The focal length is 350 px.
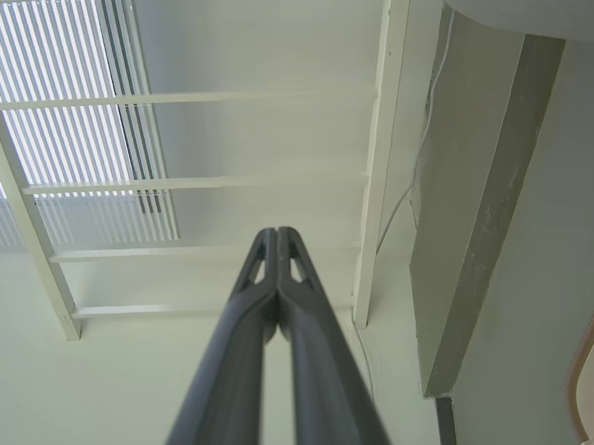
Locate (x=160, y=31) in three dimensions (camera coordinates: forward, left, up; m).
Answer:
(0.821, 0.339, 0.478)

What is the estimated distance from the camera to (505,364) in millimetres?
775

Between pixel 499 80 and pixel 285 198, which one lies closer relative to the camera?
pixel 499 80

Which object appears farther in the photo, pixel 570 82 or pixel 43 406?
pixel 43 406

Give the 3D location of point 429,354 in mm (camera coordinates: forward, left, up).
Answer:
(961, -349, -351)

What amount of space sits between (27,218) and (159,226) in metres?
0.326

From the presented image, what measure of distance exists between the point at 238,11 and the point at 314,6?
18.5 cm

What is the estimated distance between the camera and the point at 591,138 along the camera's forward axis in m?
0.536

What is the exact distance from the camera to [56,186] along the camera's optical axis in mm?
773

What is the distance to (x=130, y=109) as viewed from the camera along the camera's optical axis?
755 mm

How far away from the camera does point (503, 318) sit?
774 millimetres

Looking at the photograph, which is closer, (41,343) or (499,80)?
(499,80)

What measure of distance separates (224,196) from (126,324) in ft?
1.564

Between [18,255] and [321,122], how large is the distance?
1043 mm

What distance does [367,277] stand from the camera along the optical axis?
0.947 m

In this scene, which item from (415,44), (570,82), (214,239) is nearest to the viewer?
(570,82)

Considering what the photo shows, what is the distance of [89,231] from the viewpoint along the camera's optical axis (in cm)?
97.5

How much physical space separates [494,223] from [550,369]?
27.4 centimetres

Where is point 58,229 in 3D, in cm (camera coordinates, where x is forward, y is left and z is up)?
(96.1, 70.1, -2.3)

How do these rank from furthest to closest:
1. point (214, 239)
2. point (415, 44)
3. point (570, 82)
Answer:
point (214, 239)
point (415, 44)
point (570, 82)

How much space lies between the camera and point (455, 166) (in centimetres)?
78.8

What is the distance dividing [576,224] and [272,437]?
82.5cm

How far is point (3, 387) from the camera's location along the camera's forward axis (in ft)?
2.969
